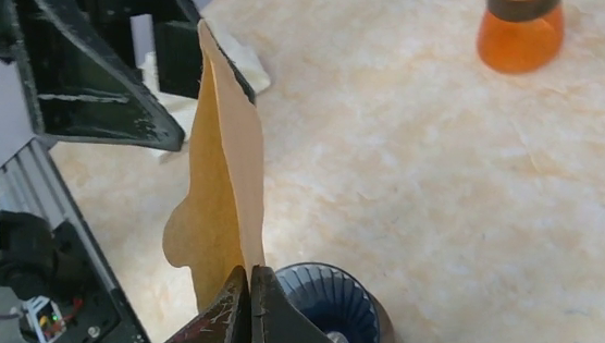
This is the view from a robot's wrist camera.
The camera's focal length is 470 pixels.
(1) which is deeper the spot at (569, 308) or the spot at (106, 305)
1. the spot at (106, 305)
2. the spot at (569, 308)
Solution: 1. the spot at (106, 305)
(2) which is deeper the spot at (125, 115) or the spot at (494, 158)
1. the spot at (125, 115)
2. the spot at (494, 158)
Solution: 2. the spot at (494, 158)
(3) which is deeper the spot at (127, 102) or the spot at (366, 13)
1. the spot at (127, 102)
2. the spot at (366, 13)
Solution: 2. the spot at (366, 13)
